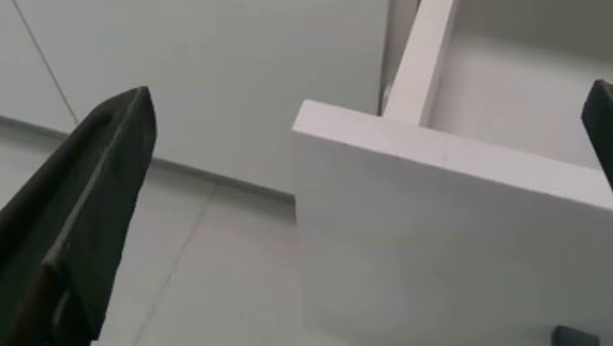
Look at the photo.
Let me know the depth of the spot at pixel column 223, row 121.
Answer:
The spot at pixel column 223, row 121 sits 60.0 centimeters from the camera.
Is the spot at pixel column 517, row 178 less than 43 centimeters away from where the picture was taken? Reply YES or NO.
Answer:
YES.
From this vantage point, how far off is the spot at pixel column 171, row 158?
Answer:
The z-distance from the camera to the spot at pixel column 171, row 158 is 68.7 centimeters.
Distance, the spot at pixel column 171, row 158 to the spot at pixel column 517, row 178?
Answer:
The estimated distance from the spot at pixel column 517, row 178 to the spot at pixel column 171, row 158 is 53.0 centimeters.
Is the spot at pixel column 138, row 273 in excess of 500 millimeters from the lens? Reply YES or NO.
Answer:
YES.
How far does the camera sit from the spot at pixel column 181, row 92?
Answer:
In this image, the depth of the spot at pixel column 181, row 92 is roughly 58.5 centimeters.
